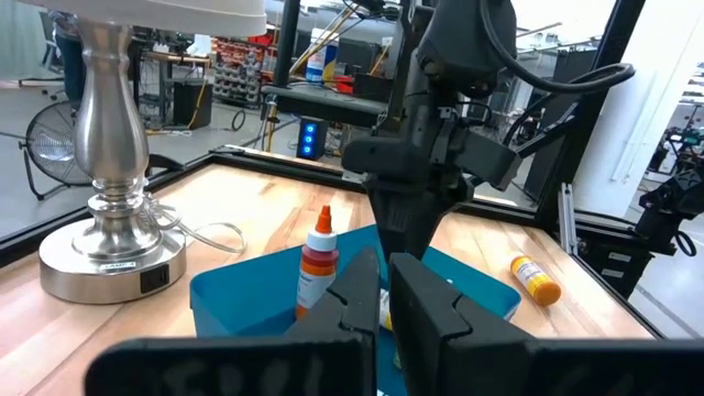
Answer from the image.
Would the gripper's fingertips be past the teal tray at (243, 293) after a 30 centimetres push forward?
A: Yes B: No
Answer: A
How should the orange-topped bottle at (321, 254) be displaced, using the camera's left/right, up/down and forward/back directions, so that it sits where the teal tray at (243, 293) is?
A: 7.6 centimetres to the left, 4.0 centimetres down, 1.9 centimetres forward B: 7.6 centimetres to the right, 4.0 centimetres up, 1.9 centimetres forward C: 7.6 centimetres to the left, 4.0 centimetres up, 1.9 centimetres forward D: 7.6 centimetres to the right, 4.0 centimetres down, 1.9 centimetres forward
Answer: A
